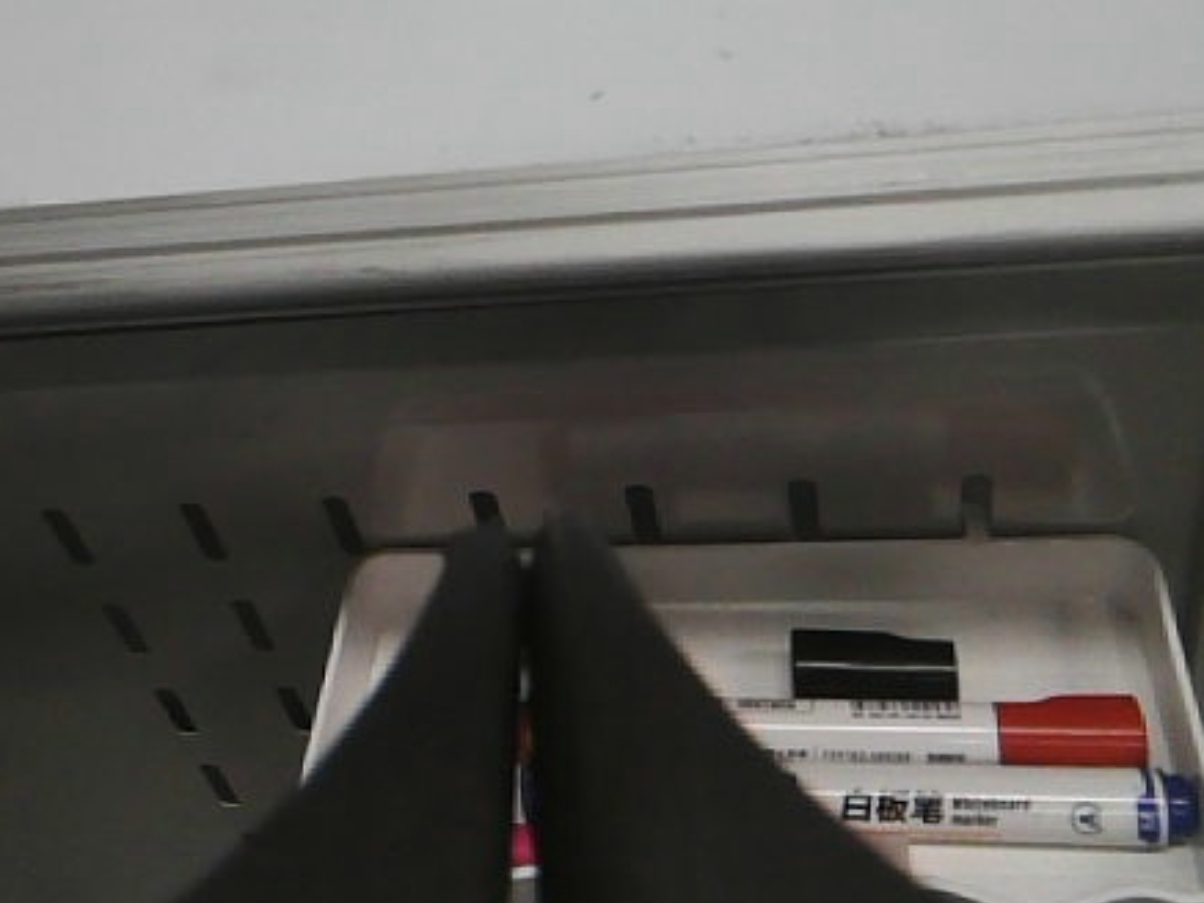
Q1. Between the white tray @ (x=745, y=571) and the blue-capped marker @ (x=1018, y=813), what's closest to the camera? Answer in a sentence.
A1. Out of the white tray @ (x=745, y=571) and the blue-capped marker @ (x=1018, y=813), closest to the camera is the blue-capped marker.

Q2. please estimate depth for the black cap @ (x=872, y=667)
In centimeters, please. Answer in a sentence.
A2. The black cap @ (x=872, y=667) lies at roughly 32.1 centimeters from the camera.

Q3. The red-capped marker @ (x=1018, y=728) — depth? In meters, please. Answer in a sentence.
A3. Relative to the camera, the red-capped marker @ (x=1018, y=728) sits at a depth of 0.304 meters.

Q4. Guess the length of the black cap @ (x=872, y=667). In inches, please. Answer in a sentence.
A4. The span of the black cap @ (x=872, y=667) along its longest direction is 1.5 inches.

